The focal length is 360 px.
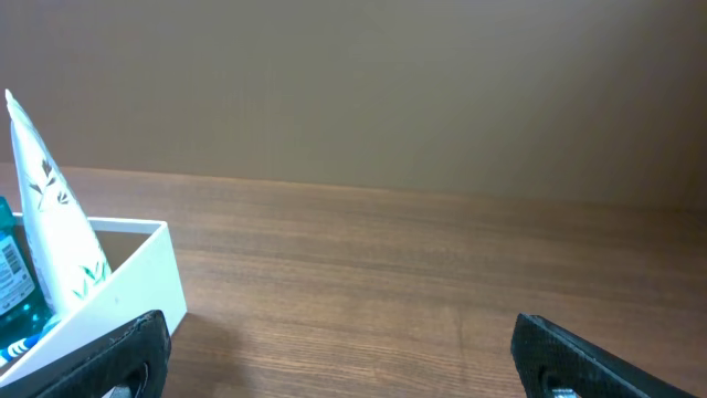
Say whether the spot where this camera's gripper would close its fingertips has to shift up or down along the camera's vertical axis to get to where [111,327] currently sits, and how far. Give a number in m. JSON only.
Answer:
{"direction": "down", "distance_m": 0.053}

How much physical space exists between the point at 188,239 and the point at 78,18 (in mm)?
408

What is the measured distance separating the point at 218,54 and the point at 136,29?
0.134 meters

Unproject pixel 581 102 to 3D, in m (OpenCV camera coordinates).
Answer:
(0.348, -0.144, 0.535)

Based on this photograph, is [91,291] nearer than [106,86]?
Yes

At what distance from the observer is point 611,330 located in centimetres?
34.8

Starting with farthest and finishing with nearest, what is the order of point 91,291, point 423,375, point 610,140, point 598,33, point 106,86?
point 106,86, point 610,140, point 598,33, point 423,375, point 91,291

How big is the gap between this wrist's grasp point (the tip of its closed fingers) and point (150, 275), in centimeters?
24.8

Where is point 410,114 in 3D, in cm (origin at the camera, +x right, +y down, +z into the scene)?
(9.6, -13.3, 57.3)

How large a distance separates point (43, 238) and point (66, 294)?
4.8 centimetres

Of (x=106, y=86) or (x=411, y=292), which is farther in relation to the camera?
(x=106, y=86)

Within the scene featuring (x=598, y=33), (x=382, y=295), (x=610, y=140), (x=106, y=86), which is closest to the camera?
(x=382, y=295)

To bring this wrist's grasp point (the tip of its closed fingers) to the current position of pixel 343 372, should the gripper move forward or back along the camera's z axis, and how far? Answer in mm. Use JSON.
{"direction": "forward", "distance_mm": 203}

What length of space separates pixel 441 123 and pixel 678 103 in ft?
1.119

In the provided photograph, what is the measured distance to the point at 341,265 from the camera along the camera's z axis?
432 millimetres

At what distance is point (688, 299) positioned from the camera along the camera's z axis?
1.291ft

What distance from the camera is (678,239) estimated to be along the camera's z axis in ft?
1.666

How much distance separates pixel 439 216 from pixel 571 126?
25.0 centimetres

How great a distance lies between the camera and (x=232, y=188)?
2.038 ft

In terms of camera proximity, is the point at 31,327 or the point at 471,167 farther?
the point at 471,167

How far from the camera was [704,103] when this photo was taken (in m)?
0.518

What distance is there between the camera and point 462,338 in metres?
0.334

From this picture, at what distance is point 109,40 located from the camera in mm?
569

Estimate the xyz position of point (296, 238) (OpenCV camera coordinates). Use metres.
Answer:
(-0.072, 0.054, 0.483)

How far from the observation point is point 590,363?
67mm

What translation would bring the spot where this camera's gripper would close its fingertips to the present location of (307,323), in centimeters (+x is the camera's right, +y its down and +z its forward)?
(-4.1, 8.6, 25.0)

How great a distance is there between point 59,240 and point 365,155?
1.459ft
